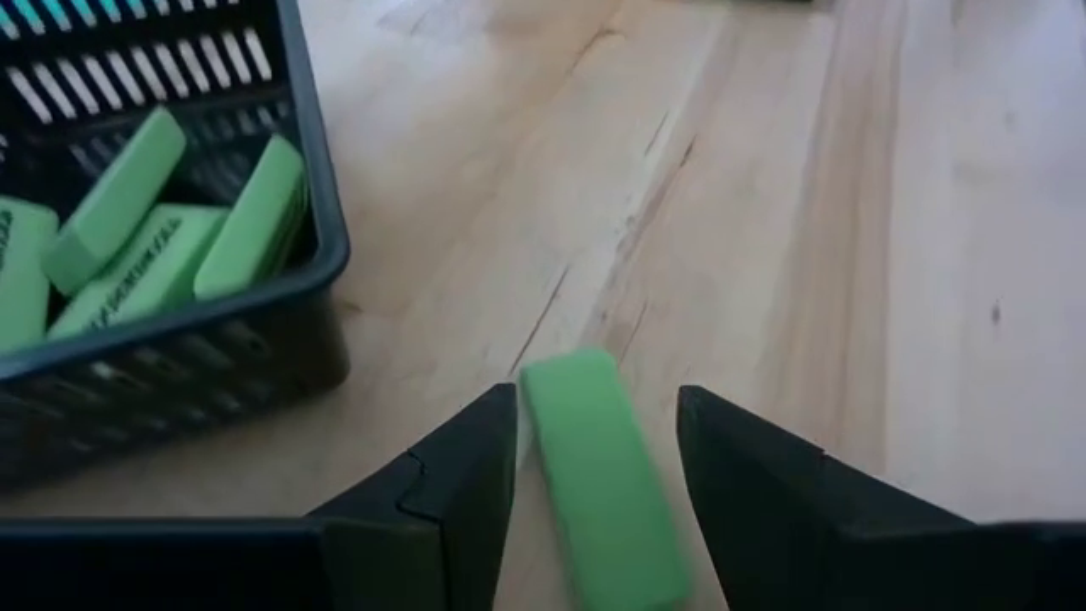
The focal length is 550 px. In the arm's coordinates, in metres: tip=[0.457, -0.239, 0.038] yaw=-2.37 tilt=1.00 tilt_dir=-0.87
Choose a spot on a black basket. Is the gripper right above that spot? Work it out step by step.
Black basket: at (148, 381)
Going straight down, the gripper lands at: (591, 424)
Error right in the image ≈ -0.079 m
Error up in the image ≈ -0.004 m
Image right, in the arm's axes = (cos(yaw), sin(yaw)) = (cos(-2.37), sin(-2.37)) = (-0.717, -0.697)
Image up, in the arm's axes = (-sin(yaw), cos(yaw)) = (0.697, -0.717)
Move = error right · image right + error up · image up = -0.079 · (-0.717, -0.697) + (-0.004) · (0.697, -0.717) = (0.054, 0.058) m
New position = tip + move = (0.457, -0.239) + (0.054, 0.058) = (0.511, -0.181) m
Distance to move = √(0.054² + 0.058²) = 0.079 m
Lined up (within 0.02 m)? 0.079 ≥ 0.02, so no
